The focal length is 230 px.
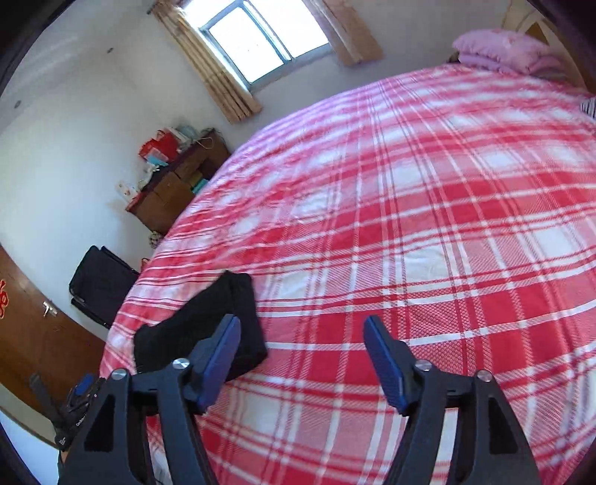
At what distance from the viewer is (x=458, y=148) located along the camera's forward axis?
254mm

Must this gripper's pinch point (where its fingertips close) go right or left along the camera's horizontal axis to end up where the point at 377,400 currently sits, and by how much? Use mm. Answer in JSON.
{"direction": "right", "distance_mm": 55}

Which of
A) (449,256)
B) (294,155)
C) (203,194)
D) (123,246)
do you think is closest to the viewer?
(449,256)

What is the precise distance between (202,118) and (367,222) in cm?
267.8

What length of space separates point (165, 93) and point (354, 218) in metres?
2.980

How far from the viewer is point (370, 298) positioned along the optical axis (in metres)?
0.196

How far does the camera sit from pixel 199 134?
2018 millimetres

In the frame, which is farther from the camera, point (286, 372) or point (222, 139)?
point (222, 139)

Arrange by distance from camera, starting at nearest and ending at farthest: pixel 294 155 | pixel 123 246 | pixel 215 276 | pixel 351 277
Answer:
pixel 351 277, pixel 215 276, pixel 294 155, pixel 123 246

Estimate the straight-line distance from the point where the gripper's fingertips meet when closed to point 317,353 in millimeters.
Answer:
76

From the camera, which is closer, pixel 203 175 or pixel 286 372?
pixel 286 372

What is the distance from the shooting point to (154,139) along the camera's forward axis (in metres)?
1.787

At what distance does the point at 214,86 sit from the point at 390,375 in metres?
2.541

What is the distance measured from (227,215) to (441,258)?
0.446m

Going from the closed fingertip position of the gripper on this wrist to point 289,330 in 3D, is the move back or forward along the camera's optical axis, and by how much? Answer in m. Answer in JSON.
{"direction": "forward", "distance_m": 0.089}

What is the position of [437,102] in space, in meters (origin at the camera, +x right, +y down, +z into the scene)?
(0.332, -0.370, 0.385)

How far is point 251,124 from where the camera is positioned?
2.098 metres

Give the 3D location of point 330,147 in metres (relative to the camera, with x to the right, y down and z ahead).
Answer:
(0.067, -0.236, 0.459)

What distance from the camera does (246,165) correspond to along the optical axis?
720 millimetres

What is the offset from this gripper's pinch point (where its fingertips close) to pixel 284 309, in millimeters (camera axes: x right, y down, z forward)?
(-18, 21, 110)

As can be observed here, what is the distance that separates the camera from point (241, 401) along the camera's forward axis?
18.6cm

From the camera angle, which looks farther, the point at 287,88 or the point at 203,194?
the point at 287,88

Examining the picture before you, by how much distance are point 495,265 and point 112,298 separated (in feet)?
7.064

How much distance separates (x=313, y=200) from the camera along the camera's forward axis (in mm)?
348

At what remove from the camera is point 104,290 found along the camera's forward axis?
1353mm

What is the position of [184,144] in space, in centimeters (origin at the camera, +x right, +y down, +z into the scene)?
(-125.2, -120.3, 203.4)

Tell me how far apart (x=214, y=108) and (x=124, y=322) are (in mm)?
2369
